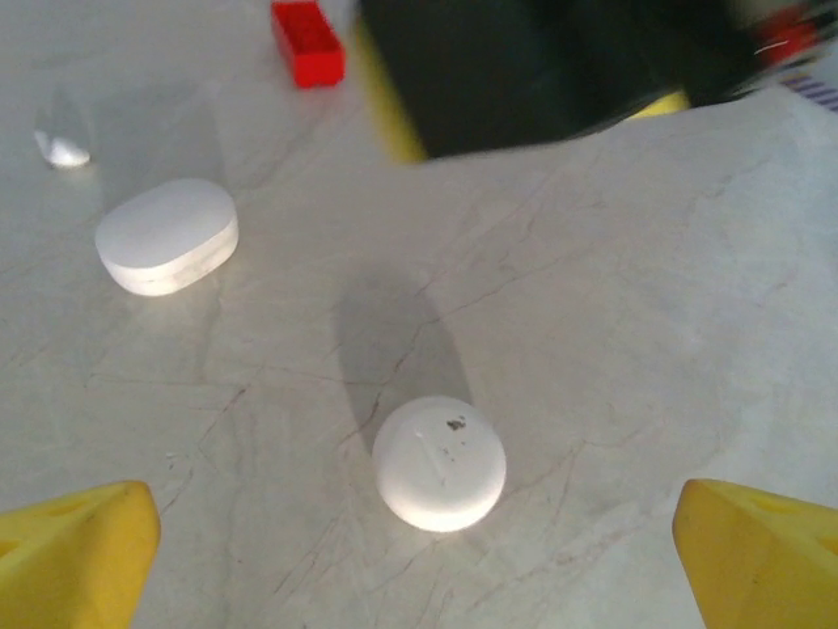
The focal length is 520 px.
Calling sorted(objects, key=lambda o: o.y) on pixel coordinates with y pointing down, which is last, the tiny white earbud seen at (60, 143) or the small red brick seen at (308, 24)?
Answer:
The tiny white earbud.
Would taping a card over the right half of the image leave the oval white case seen at (165, 236) mostly uncovered?
Answer:
Yes.
Which way could the tiny white earbud seen at (60, 143) slide in the image and risk hitting the small red brick seen at (308, 24), left or right?
Answer:
Right.
From the camera's view, to catch the tiny white earbud seen at (60, 143) before it topples sideways into the small red brick seen at (308, 24), put the support on its right or left side?
Answer:
Right.
In a top-to-bottom list of what's in the photo, would the small red brick seen at (308, 24) be placed ahead of the tiny white earbud seen at (60, 143)?
Answer:
Yes.
